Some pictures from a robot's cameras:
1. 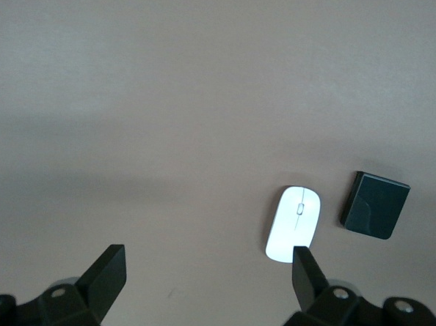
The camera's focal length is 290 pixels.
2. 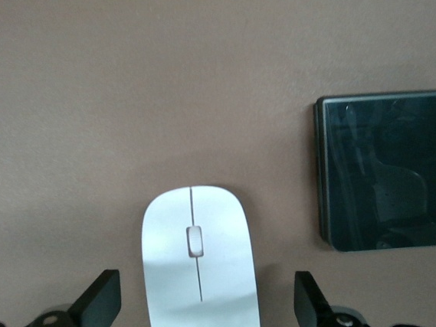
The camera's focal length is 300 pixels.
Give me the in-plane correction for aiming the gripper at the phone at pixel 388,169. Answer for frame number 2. right by 9.6 cm, up by 6.6 cm
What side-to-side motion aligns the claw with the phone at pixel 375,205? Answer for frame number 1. right by 21.5 cm
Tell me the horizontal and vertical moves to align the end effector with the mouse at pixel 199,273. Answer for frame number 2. left by 0.3 cm, up by 1.6 cm
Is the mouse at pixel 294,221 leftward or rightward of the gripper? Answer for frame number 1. right
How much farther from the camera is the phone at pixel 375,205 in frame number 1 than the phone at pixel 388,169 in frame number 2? 23.4 cm
